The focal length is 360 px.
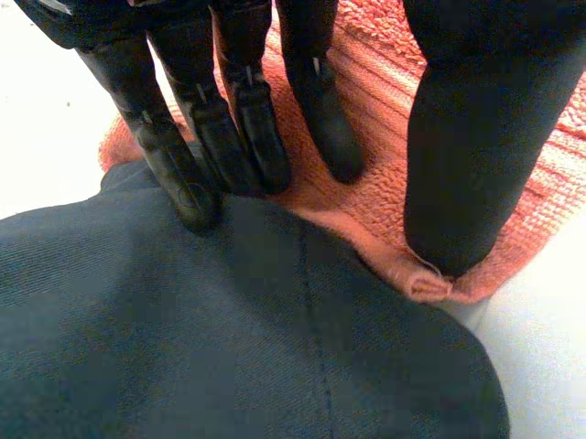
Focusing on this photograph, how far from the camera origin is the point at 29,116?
461 millimetres

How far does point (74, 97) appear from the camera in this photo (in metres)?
0.48

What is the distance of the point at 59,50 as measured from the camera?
1.534 feet

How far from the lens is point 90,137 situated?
1.652ft

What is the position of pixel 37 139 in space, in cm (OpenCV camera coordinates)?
(-33.8, -11.0, 46.9)

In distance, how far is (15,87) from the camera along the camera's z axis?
448 millimetres

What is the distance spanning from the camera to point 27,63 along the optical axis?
451mm

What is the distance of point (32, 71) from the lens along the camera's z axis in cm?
45.5

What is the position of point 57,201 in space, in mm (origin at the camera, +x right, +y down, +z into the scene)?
(-328, -29, 494)

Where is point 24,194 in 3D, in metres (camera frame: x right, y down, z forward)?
(-0.357, -0.037, 0.471)

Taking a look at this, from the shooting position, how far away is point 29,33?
0.45m

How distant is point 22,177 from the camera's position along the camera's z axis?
466mm
